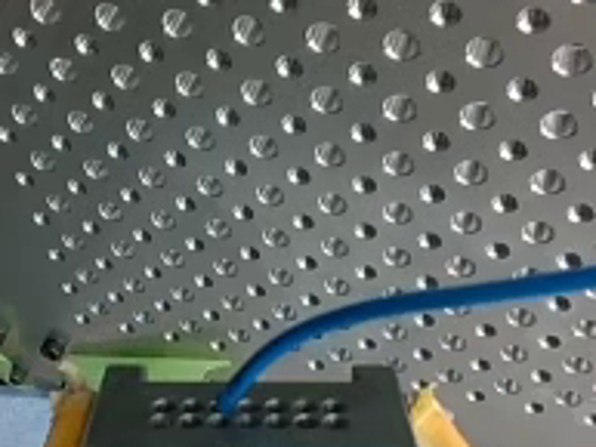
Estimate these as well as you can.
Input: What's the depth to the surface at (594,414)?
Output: About 33.6 cm
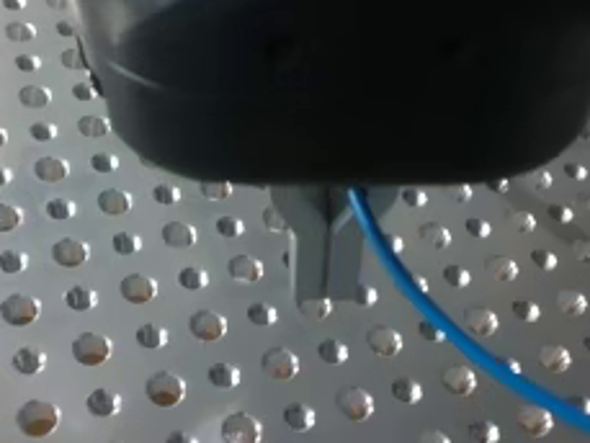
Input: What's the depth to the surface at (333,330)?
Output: About 19.7 cm
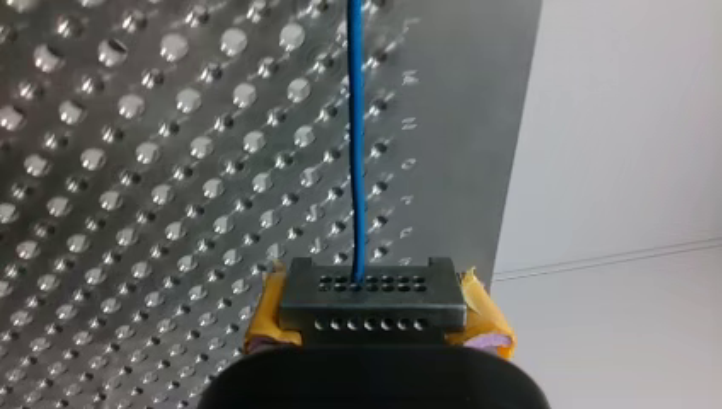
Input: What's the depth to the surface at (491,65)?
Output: About 19.8 cm
